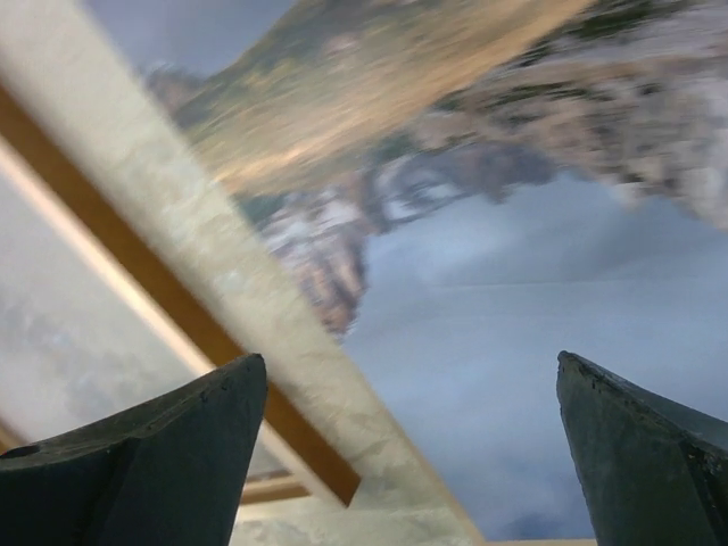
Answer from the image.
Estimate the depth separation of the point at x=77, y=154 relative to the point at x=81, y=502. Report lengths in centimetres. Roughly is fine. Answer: 16 cm
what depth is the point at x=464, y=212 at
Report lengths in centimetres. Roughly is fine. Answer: 17 cm
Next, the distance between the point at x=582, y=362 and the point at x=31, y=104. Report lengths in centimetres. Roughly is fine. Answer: 24 cm
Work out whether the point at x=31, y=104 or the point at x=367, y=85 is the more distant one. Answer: the point at x=31, y=104
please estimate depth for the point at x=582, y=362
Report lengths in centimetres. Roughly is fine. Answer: 13 cm
